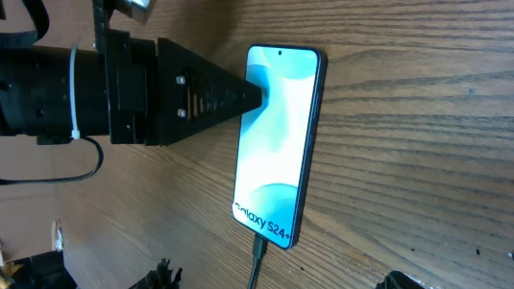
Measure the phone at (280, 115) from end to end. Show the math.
Actual size ≈ 15.4 cm
Edges: (267, 237), (288, 46)
Size in the image = √((288 - 267)² + (237 - 46)²) = 192 px
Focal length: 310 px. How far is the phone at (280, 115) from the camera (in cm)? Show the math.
Distance from the camera = focal length × actual size / size in the image = 310 × 15.4 / 192 = 24.9 cm
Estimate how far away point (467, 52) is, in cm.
16.4
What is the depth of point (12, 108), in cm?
18.1
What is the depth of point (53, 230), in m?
0.692
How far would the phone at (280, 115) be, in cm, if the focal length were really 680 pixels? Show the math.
Distance from the camera = focal length × actual size / size in the image = 680 × 15.4 / 192 = 54.5 cm
